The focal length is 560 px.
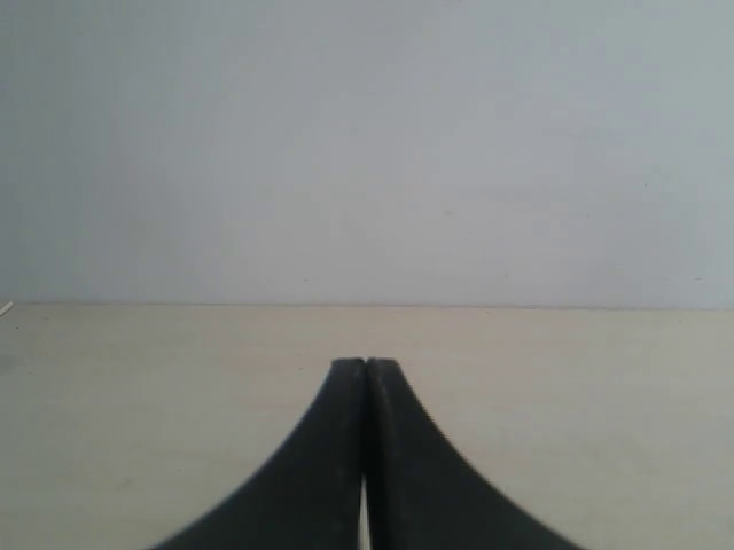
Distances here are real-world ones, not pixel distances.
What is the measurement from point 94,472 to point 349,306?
1.157 feet

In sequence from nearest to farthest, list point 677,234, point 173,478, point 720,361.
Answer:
point 173,478
point 720,361
point 677,234

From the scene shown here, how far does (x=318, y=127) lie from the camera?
24.97 inches

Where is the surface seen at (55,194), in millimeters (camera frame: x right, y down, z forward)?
(-354, -64, 654)

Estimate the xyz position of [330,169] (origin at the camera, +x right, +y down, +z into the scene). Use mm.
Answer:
(-39, -93, 652)

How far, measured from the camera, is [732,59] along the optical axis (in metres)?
0.622

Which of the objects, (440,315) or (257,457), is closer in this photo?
(257,457)

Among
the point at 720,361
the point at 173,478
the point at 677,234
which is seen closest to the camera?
the point at 173,478

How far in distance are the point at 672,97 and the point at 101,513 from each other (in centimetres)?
67.6

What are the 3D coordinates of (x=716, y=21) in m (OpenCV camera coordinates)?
(0.375, -0.244, 0.608)

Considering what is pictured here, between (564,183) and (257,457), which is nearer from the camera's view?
(257,457)

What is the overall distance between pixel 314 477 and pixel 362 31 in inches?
23.01

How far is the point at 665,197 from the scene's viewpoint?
0.678 m

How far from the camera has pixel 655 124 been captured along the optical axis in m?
0.647

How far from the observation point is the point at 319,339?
0.629 m

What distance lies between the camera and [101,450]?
45.0 cm

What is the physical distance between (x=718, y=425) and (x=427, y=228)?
348 millimetres

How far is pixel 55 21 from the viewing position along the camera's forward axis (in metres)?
0.580

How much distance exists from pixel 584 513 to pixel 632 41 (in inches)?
18.89

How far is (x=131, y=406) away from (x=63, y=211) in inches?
11.02

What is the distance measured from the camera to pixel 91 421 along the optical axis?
19.11 inches

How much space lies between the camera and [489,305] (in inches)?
28.45

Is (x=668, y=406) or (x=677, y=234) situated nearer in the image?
(x=668, y=406)
